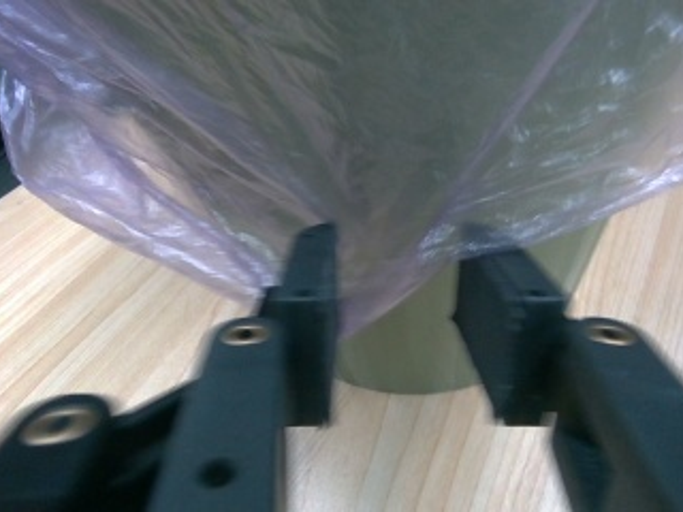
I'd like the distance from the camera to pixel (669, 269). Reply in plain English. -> I'd estimate 21.9cm.
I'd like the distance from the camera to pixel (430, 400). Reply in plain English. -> I'd estimate 19.7cm.
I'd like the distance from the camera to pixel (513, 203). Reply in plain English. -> I'd estimate 9.4cm.
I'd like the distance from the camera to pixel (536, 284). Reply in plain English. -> I'd estimate 8.2cm.
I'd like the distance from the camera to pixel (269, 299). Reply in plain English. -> I'd estimate 8.1cm.
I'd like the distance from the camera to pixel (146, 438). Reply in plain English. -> I'd estimate 6.7cm.
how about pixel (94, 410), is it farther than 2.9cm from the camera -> yes
